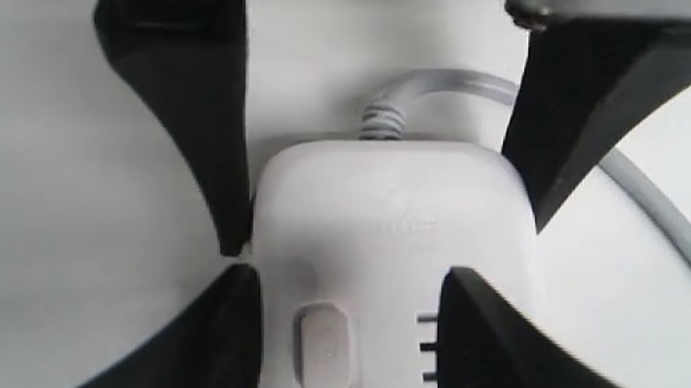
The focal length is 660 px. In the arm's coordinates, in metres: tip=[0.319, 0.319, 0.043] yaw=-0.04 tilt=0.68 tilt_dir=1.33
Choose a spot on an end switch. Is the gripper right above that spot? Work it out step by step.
End switch: pixel (324, 351)
Going straight down, the gripper lands at: (329, 350)
Offset right in the image ≈ -0.001 m
Offset up in the image ≈ 0.000 m
Image right, in the arm's axes = (cos(yaw), sin(yaw)) = (cos(-0.04), sin(-0.04)) = (0.999, -0.040)
Image up, in the arm's axes = (-sin(yaw), cos(yaw)) = (0.040, 0.999)
Move = offset right · image right + offset up · image up = -0.001 · (0.999, -0.040) + 0.000 · (0.040, 0.999) = (-0.001, 0.000) m
Target = tip + move = (0.319, 0.319) + (-0.001, 0.000) = (0.318, 0.319) m
Length of the move = √((-0.001)² + 0.000²) = 0.001 m
Lined up (within 0.02 m)? 0.001 < 0.02, so yes
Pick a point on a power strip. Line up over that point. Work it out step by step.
Power strip: pixel (386, 204)
Going straight down, the gripper lands at: (329, 350)
Offset right in the image ≈ 0.014 m
Offset up in the image ≈ 0.034 m
Image right, in the arm's axes = (cos(yaw), sin(yaw)) = (cos(-0.04), sin(-0.04)) = (0.999, -0.040)
Image up, in the arm's axes = (-sin(yaw), cos(yaw)) = (0.040, 0.999)
Move = offset right · image right + offset up · image up = 0.014 · (0.999, -0.040) + 0.034 · (0.040, 0.999) = (0.015, 0.033) m
Target = tip + move = (0.319, 0.319) + (0.015, 0.033) = (0.334, 0.352) m
Length of the move = √(0.015² + 0.033²) = 0.036 m
Lined up already (within 0.02 m)? 0.036 ≥ 0.02, so no
